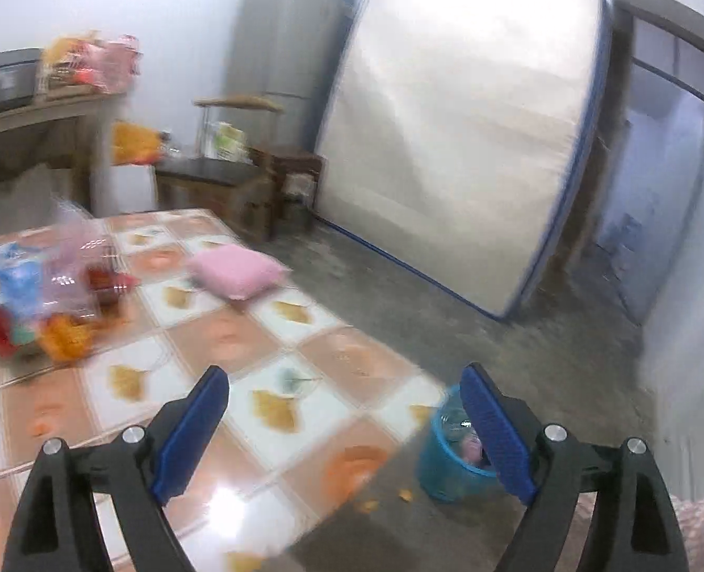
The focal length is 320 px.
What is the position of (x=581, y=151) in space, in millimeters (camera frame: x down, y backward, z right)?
(-567, -1018, 975)

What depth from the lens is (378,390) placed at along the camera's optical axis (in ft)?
0.951

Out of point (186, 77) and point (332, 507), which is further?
point (186, 77)

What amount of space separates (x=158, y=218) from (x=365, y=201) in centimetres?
135.2

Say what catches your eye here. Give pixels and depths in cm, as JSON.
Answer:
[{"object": "pink cushion", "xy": [236, 268], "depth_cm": 36.2}, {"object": "grey fridge", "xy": [288, 37], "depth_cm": 147.0}, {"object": "tiled tabletop", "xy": [97, 409], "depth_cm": 19.2}, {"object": "basket", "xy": [450, 463], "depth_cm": 53.9}, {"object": "white mattress", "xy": [456, 121], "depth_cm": 134.7}]

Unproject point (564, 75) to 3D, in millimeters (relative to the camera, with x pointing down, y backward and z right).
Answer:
(-924, -952, 943)

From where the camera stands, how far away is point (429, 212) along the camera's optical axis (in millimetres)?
1521

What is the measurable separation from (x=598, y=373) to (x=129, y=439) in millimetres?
1742

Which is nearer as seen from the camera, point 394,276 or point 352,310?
point 352,310

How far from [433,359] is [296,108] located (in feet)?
5.556

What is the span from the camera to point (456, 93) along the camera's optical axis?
1.310m

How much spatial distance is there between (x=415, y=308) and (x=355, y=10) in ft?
6.424

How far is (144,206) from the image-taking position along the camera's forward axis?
1510 millimetres

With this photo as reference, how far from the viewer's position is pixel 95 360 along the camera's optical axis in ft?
0.755

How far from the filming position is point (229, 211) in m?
1.095

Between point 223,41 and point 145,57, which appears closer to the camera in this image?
point 145,57

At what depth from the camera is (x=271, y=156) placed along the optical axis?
1299mm

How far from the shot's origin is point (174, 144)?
5.754 feet
